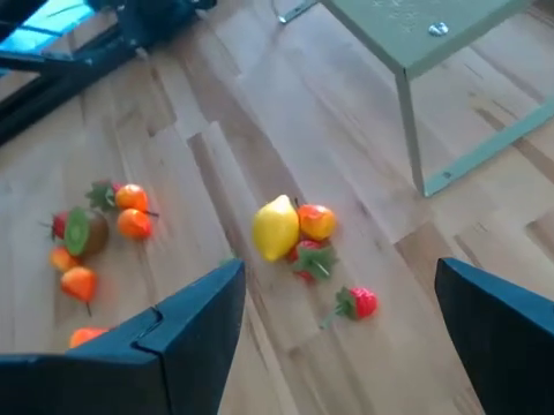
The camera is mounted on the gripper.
[request] which is deeper the spot at pixel (553, 376) or the spot at pixel (84, 111)
[reply] spot at pixel (84, 111)
[request] How much more remote from the camera is the spot at pixel (300, 203) than the spot at pixel (296, 262), in cm? No need to be exact.
[reply] 6
[request] Depth estimate for the spot at pixel (21, 334), please. Give it in cm. No need to be exact.
[reply] 43
[request] Camera-to-spot at pixel (410, 220) range, in cm? No need to be exact.
[reply] 31
[request] Tell me how far into the scene the spot at pixel (289, 379) sits, measured from the camera. Give it in cm. No need to be exact.
[reply] 30
